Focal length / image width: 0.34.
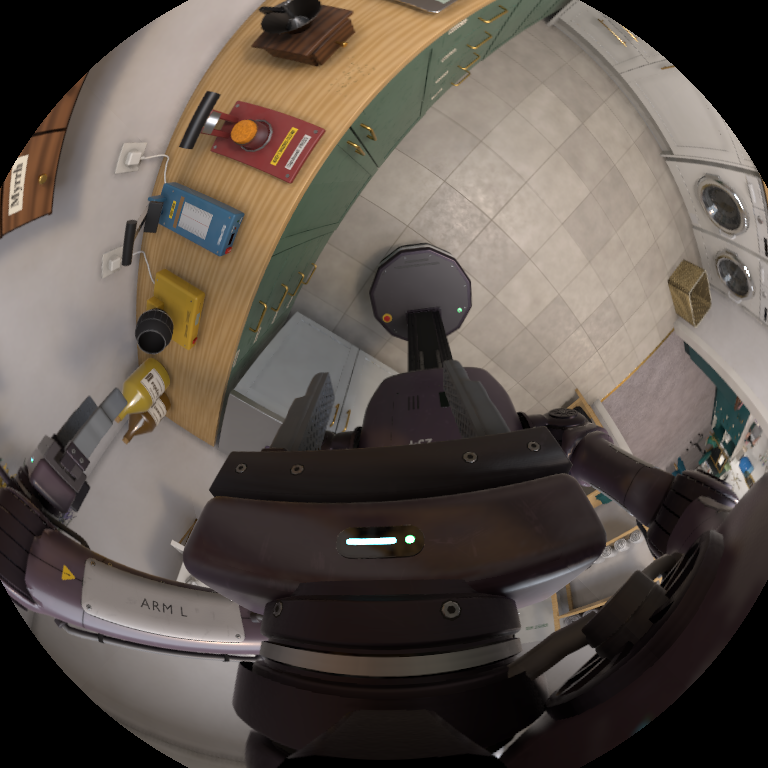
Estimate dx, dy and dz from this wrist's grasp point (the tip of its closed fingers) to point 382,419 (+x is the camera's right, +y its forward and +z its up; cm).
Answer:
(-0.5, 28.3, -6.4)

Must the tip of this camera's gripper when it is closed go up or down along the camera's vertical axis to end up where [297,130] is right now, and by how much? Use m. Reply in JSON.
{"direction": "up", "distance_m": 0.543}

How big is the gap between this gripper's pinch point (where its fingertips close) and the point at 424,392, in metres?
0.310

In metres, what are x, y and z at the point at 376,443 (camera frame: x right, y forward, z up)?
(-0.012, 0.408, -0.095)

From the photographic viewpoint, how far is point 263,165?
39.4cm

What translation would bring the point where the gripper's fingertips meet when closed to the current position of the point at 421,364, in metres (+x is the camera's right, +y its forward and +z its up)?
(0.126, 0.714, 0.064)

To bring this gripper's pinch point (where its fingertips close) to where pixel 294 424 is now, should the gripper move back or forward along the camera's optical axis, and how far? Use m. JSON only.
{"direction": "back", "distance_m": 0.051}

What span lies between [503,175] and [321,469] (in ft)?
5.206

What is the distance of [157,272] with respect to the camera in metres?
0.522

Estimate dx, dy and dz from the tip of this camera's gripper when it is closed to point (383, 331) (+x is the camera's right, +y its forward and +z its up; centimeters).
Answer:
(-0.5, 147.4, 33.3)

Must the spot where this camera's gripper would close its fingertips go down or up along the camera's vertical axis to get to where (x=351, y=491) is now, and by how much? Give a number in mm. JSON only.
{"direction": "down", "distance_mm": 30}

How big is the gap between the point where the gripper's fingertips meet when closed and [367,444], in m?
0.274

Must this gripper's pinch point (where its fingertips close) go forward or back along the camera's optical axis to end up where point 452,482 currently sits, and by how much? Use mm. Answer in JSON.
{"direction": "back", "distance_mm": 102}

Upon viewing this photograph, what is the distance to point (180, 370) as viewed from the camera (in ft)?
2.667

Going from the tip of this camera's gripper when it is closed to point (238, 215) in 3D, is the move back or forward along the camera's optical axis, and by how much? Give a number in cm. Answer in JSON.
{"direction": "forward", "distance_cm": 29.1}

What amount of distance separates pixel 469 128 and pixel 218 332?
151.0 cm

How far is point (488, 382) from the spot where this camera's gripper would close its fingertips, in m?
0.366

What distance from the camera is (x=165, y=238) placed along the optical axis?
0.495m

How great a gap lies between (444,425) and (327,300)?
1350mm

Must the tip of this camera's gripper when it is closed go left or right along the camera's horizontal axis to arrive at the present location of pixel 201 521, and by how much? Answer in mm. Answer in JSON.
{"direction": "left", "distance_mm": 53}
